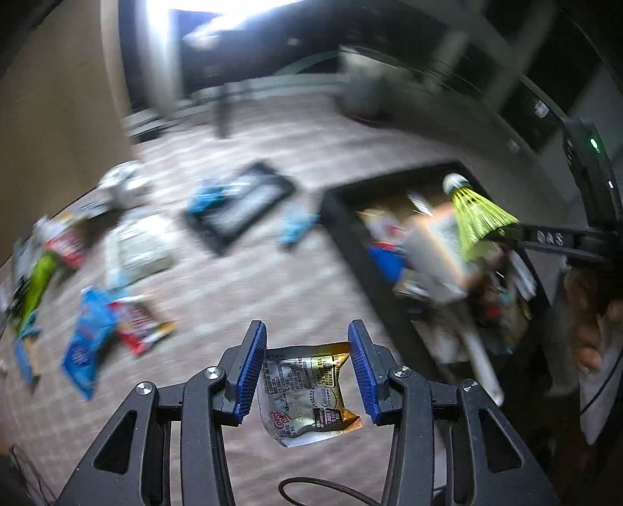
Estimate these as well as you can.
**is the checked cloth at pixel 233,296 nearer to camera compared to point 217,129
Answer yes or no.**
Yes.

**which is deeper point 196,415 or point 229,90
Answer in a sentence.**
I'd go with point 229,90.

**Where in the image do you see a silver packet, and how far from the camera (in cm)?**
307,393, 11.2cm

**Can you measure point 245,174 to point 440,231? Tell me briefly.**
Looks like 28.4cm.

